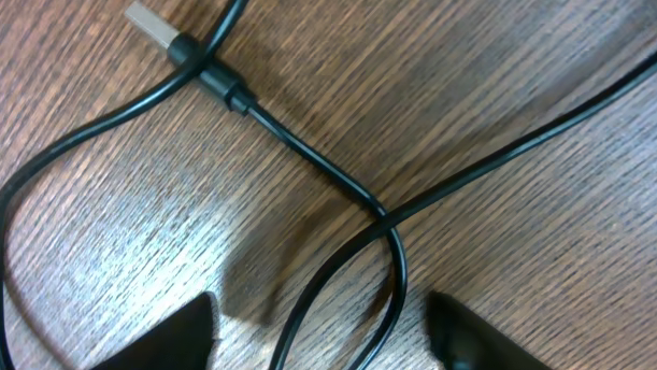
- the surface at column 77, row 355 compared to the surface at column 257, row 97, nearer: surface at column 257, row 97
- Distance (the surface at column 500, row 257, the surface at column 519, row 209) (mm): 14
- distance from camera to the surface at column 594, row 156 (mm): 87
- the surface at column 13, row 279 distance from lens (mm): 107
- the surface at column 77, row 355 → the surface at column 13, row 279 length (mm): 31
